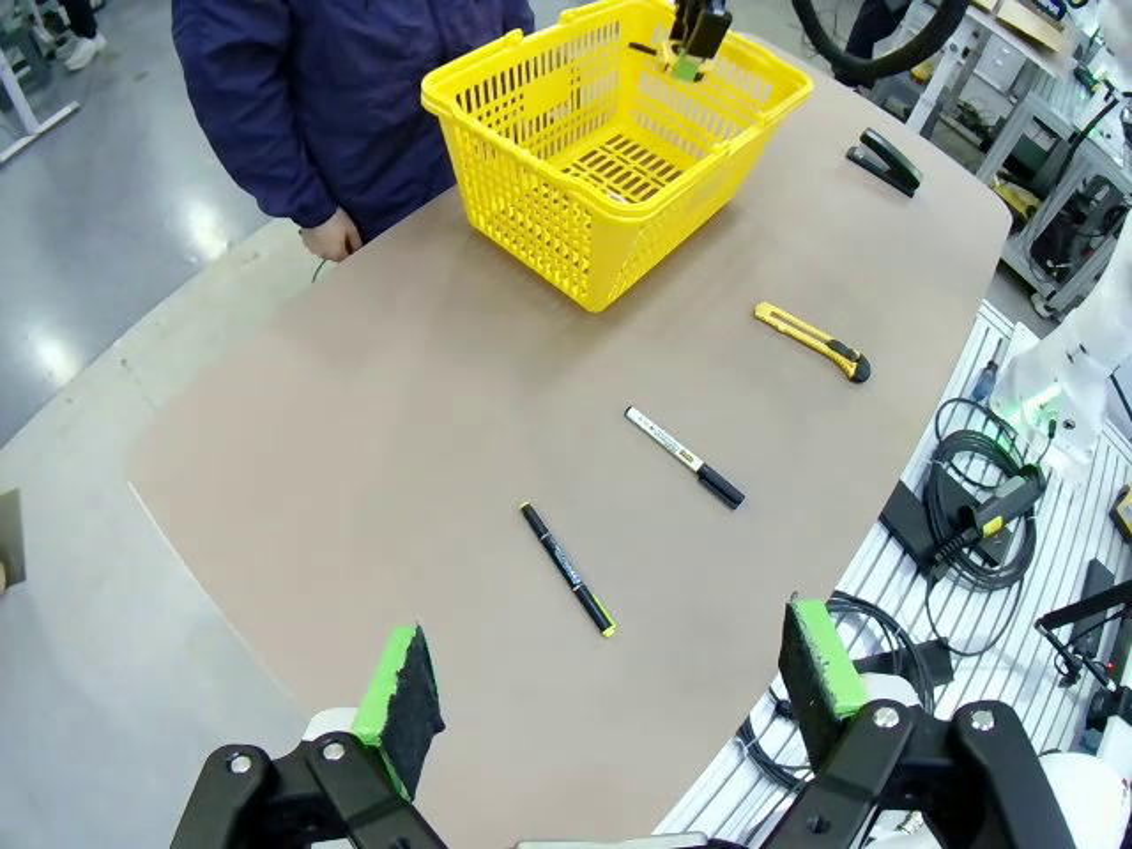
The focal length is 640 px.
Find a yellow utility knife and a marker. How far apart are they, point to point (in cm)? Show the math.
Yellow utility knife: pixel (851, 361), depth ~ 64.8 cm
Marker: pixel (704, 473), depth ~ 57.6 cm
Offset across the image ~ 21.7 cm
Depth offset = 64.8 - 57.6 = 7.2 cm
Total distance = sqrt(offset across the image**2 + depth offset**2) = sqrt(21.7**2 + 7.2**2) = 22.9 cm
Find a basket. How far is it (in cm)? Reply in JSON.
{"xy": [591, 160], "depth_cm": 75.2}
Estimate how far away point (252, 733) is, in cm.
117.1
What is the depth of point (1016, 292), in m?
2.025
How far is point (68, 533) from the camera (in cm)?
130.4
